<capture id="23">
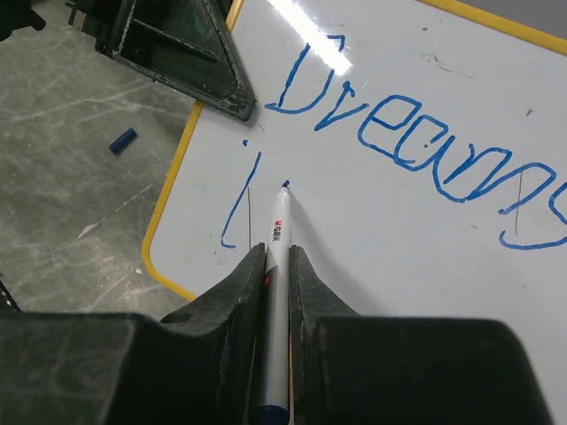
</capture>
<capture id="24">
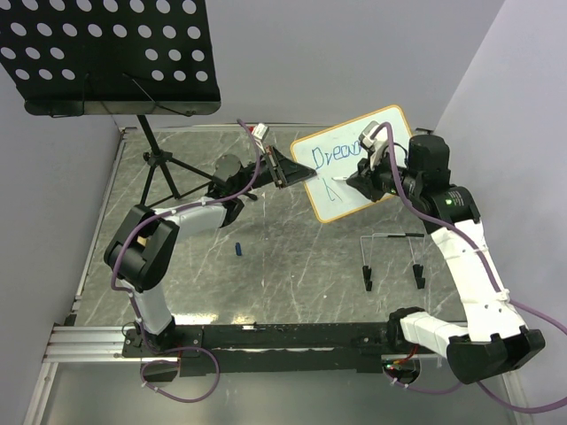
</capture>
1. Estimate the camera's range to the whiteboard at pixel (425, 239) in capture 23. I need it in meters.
About 0.181 m.
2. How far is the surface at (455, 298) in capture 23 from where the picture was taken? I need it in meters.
Approximately 0.180 m.
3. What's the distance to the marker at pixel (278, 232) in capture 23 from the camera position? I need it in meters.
It's roughly 0.152 m from the lens.
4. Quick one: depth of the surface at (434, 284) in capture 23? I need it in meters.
The camera is 0.182 m from the surface at (434, 284) in capture 23.
